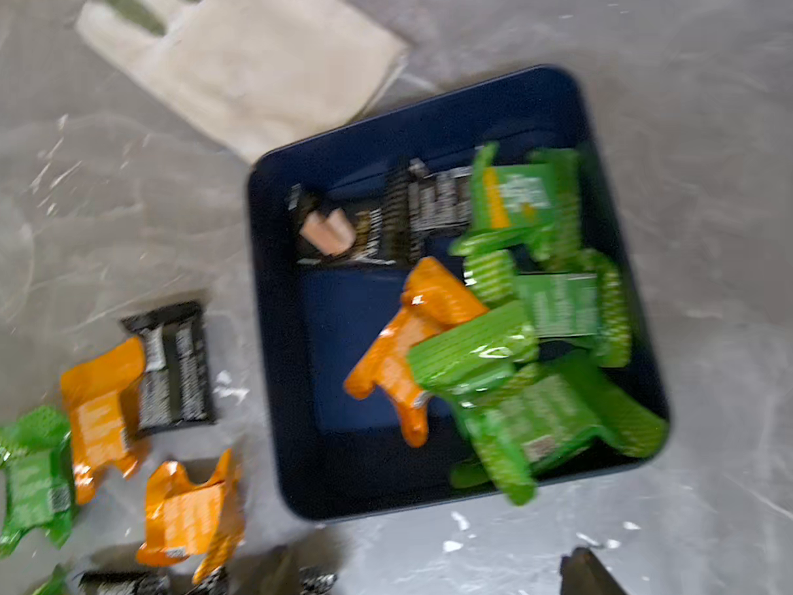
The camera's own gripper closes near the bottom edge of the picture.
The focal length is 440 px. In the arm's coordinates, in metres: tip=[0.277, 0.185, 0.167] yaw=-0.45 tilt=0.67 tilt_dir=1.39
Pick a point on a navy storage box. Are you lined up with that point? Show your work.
Navy storage box: at (270, 346)
Spot straight below the gripper: (472, 471)
Gap right in the image ≈ -0.106 m
Gap up in the image ≈ 0.061 m
Image right, in the arm's axes = (cos(yaw), sin(yaw)) = (cos(-0.45), sin(-0.45)) = (0.900, -0.435)
Image up, in the arm's axes = (-sin(yaw), cos(yaw)) = (0.435, 0.900)
Move = gap right × image right + gap up × image up = -0.106 × (0.900, -0.435) + 0.061 × (0.435, 0.900) = (-0.069, 0.101) m
Target = tip + move = (0.277, 0.185) + (-0.069, 0.101) = (0.208, 0.286) m
Length of the move = √((-0.069)² + 0.101²) = 0.122 m
Lined up (within 0.02 m)? 0.122 ≥ 0.02, so no
